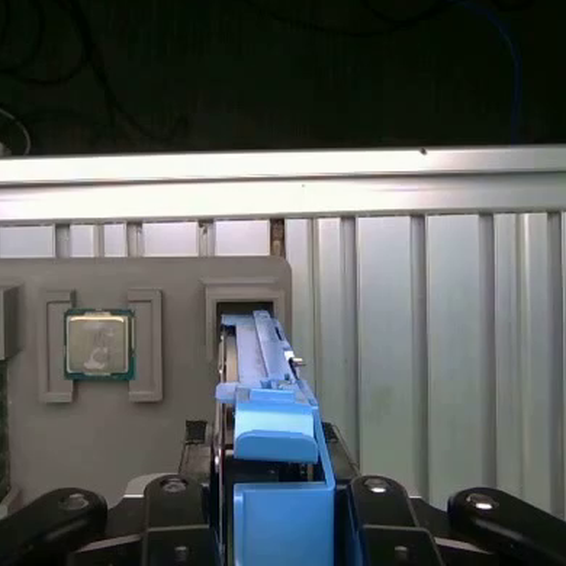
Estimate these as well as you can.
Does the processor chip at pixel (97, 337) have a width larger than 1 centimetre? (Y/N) Y
